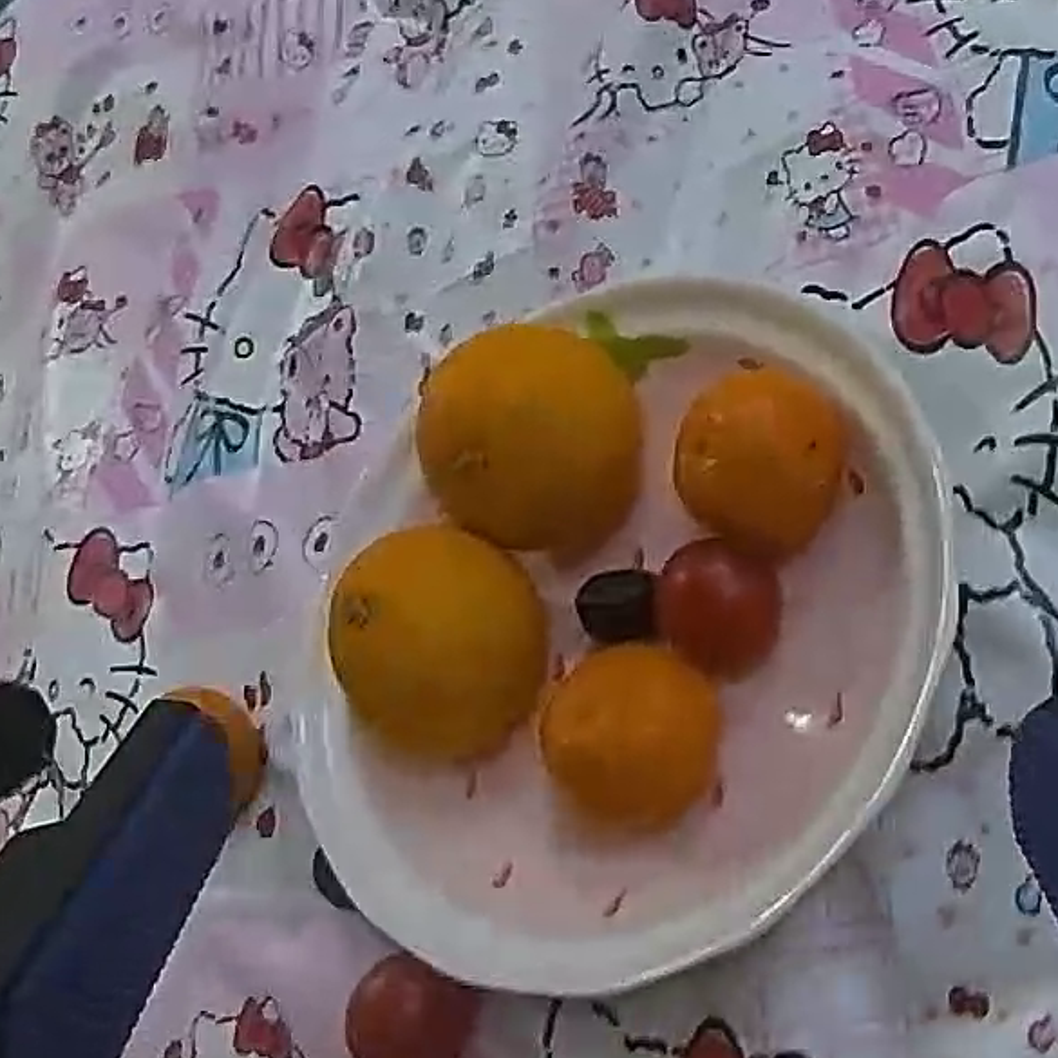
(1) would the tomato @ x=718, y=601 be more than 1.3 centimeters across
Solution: yes
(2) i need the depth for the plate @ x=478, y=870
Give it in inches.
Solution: 11.0 inches
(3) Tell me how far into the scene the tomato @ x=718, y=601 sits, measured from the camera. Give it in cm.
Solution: 26.5 centimeters
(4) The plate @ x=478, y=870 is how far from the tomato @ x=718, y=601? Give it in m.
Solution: 0.099 meters
